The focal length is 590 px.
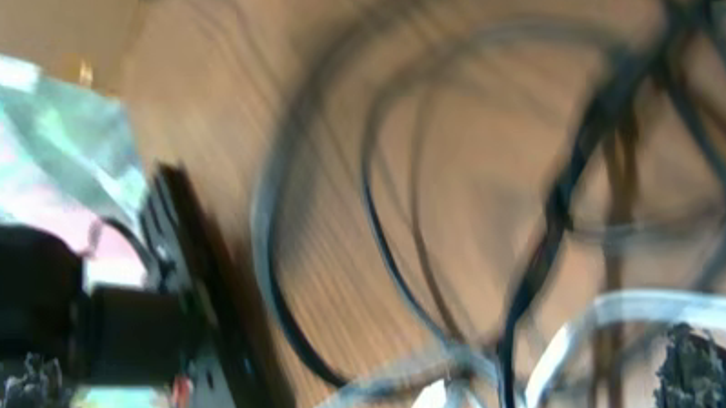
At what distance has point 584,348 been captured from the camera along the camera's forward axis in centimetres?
18.9

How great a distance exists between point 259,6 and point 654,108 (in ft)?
1.145

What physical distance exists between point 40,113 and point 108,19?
6.56 inches

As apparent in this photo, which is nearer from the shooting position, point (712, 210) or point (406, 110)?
point (712, 210)

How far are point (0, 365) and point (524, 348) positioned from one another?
255 mm

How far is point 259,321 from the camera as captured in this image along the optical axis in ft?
1.195

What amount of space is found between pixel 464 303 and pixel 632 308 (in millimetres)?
68

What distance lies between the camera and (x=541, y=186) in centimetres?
21.4

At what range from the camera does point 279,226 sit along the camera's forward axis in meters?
0.367

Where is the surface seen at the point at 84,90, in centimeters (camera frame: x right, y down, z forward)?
(-39.5, -16.1, 82.0)

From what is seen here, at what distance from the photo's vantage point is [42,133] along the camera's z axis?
0.828 meters

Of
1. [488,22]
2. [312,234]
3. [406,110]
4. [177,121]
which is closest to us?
[488,22]

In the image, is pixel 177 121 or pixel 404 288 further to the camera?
pixel 177 121

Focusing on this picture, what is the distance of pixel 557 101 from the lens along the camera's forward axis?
0.215m

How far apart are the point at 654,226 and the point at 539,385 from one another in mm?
64

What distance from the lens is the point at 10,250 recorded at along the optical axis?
0.313 m

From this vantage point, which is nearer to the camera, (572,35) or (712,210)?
(712,210)

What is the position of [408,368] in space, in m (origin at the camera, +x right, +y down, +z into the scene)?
(0.019, 0.069, 0.252)

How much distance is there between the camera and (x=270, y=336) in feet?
1.150

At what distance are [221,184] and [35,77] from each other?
1.625 ft

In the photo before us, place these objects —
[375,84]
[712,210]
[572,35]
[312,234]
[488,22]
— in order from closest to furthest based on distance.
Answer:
[712,210] → [572,35] → [488,22] → [375,84] → [312,234]

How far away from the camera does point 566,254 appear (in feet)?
0.660

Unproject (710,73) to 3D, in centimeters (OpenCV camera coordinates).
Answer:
(10.1, -3.8, 17.3)
